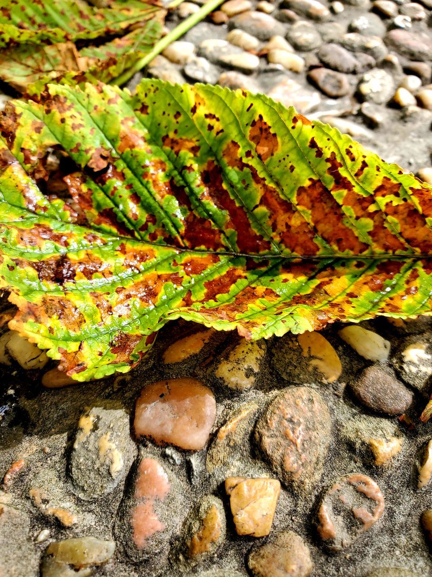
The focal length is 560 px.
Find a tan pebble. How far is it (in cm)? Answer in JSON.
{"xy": [176, 413], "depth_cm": 14.5}
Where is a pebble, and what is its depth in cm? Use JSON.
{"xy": [295, 436], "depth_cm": 14.1}
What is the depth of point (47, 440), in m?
0.15
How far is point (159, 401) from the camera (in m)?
0.15
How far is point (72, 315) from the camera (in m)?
0.14
